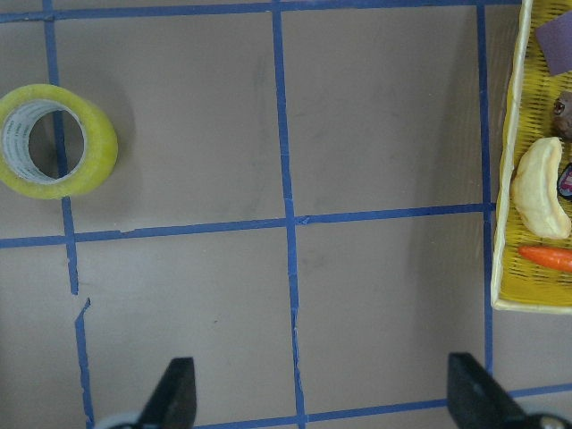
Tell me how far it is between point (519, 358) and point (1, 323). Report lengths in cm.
61.4 cm.
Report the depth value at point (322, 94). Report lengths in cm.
46.9 cm.
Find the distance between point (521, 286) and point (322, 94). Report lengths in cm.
31.2 cm.
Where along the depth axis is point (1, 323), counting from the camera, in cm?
46.0 cm.
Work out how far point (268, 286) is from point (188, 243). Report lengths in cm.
10.4 cm.
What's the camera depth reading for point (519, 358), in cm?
51.6 cm.
